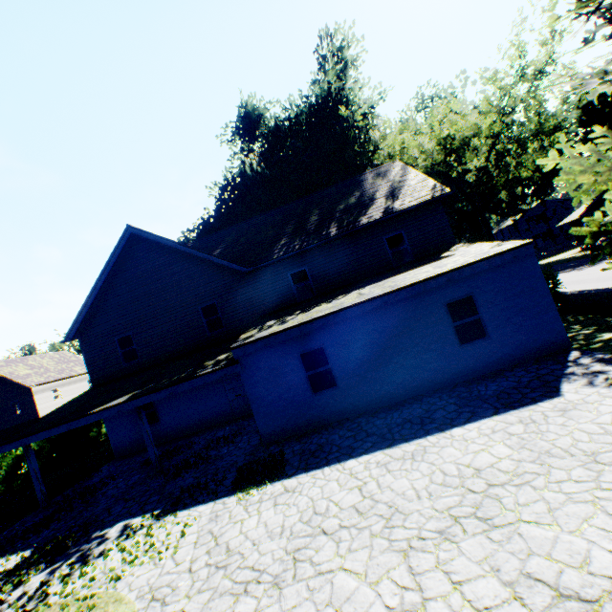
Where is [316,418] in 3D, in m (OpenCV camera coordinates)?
(0.33, 3.75, 10.20)

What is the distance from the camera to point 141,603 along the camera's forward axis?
16.3 ft

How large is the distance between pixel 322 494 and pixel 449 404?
169 inches

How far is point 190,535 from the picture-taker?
6.48 m

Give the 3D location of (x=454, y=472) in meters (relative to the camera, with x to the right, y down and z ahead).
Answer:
(2.65, 2.98, 5.46)

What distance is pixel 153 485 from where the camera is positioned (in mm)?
10234

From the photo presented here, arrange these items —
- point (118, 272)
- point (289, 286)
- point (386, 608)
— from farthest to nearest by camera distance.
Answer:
1. point (118, 272)
2. point (289, 286)
3. point (386, 608)

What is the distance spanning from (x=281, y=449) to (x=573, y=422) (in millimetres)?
7069

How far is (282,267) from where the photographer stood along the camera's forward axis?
1548cm

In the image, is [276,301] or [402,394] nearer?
[402,394]

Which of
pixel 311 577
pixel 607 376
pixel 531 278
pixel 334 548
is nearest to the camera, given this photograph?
pixel 311 577

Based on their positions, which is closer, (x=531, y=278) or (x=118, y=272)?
(x=531, y=278)

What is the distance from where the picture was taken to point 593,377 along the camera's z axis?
707 centimetres

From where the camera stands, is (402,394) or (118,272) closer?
(402,394)

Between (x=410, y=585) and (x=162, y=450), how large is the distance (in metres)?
13.8

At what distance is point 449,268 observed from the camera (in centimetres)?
982

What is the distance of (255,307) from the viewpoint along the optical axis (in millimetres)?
15617

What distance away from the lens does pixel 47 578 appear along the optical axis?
267 inches

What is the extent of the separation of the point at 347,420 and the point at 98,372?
46.7ft

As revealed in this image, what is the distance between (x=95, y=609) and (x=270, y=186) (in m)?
22.3

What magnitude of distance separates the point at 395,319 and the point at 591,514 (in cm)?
656

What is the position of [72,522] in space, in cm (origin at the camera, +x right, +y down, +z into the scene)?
(-726, 672, 950)

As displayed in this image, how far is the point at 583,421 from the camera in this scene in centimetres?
561
